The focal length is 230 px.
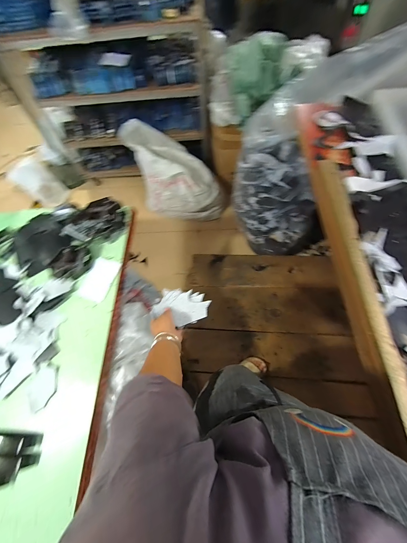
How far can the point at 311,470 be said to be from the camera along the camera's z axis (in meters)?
0.17

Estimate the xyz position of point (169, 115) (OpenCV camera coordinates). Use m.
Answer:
(-0.240, -1.098, 1.615)

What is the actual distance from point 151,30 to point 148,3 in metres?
0.09

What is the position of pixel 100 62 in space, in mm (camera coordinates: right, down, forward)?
(-582, -1181, 1292)

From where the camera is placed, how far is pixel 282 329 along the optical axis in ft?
4.34

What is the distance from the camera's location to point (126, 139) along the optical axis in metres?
1.45

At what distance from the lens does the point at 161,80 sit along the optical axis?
1.34m

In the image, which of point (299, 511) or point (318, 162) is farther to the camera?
point (318, 162)

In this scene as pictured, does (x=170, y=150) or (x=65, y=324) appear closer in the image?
(x=65, y=324)

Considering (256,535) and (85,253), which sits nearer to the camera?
(256,535)

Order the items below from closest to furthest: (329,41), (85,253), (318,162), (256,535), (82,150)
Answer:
(256,535), (318,162), (85,253), (329,41), (82,150)

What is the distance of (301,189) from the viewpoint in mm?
1097

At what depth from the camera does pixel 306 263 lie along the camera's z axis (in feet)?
4.78

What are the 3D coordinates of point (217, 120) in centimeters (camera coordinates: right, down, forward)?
(8.0, -89.0, 135.1)

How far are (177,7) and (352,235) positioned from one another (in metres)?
1.40

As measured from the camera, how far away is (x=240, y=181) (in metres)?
1.20

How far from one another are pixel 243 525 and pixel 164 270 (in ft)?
5.52

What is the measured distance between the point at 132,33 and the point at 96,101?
0.46 metres

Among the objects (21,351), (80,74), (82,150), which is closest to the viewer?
(21,351)

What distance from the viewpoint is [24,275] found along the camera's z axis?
0.89m

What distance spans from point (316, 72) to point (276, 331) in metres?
1.25

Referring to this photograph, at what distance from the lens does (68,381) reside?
735 mm

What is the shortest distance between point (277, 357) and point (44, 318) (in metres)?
1.11
